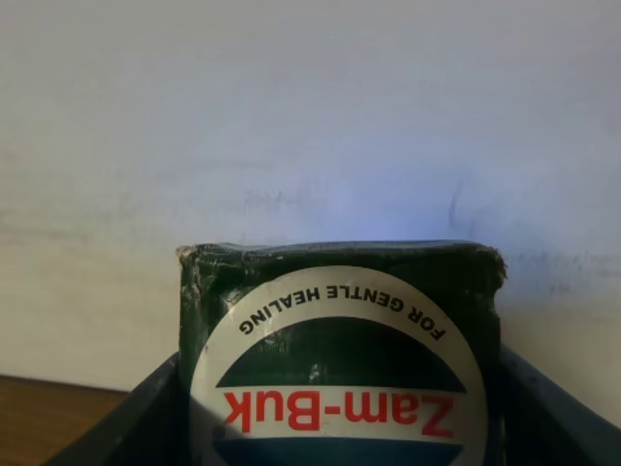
**Question:** Report the depth value at point [356, 232]. Measure in cm. Tell me briefly.
**Answer:** Maybe 16.2 centimetres.

**Question:** Report the depth value at point [16, 187]. Measure in cm. Tell me briefly.
**Answer:** Point [16, 187] sits about 18.6 centimetres away.

**Question:** How far away does point [149, 356] sit from the point where this was shot, in cm? Tell me briefly.
**Answer:** 25.6 centimetres or so.

**Question:** What's the depth to point [141, 131], in cm? Tell me briefly.
**Answer:** Its depth is about 15.4 centimetres.

**Question:** Say which is nearer to the lens: point [35, 281] or point [199, 253]. Tell me briefly.
**Answer:** Point [199, 253] is nearer.

**Question:** How far do you reckon point [16, 187] is from point [542, 197], in cm? Tell me briefly.
**Answer:** My estimate is 21.2 centimetres.

**Question:** How far off is point [542, 197] from whoever took this picture, in cm? Tell me briefly.
**Answer:** I'd say 13.5 centimetres.

